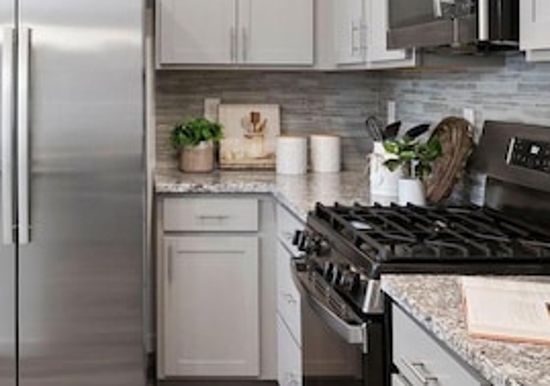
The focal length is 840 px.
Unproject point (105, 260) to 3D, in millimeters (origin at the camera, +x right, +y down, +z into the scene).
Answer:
(-650, 261, 3204)

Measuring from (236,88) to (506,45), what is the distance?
6.20 ft

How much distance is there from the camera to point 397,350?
6.18 ft

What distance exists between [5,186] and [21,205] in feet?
0.31

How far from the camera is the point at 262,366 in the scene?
3.55 metres

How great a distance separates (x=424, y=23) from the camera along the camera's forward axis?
2363 millimetres

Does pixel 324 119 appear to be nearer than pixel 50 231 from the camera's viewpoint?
No

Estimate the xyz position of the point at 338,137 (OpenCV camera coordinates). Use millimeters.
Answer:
(276, -253, 3864)

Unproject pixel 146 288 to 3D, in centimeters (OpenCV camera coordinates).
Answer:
(-50, 37, 327)

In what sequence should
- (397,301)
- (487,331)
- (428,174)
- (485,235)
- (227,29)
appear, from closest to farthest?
1. (487,331)
2. (397,301)
3. (485,235)
4. (428,174)
5. (227,29)

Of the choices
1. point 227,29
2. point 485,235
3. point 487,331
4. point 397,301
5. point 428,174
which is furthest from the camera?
point 227,29

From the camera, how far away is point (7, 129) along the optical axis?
304cm

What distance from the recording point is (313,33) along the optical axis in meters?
3.71

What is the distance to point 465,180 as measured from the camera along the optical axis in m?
2.97

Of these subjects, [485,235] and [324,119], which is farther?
[324,119]

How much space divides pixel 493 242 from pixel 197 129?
1.87 meters

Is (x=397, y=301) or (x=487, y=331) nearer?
(x=487, y=331)

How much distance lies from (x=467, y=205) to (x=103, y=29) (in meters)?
1.42

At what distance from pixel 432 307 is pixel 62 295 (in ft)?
6.16

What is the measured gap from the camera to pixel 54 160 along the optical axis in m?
3.10

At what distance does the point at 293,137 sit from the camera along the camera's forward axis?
380 centimetres

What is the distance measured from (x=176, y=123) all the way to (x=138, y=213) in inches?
34.2

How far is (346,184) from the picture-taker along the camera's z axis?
11.6 ft
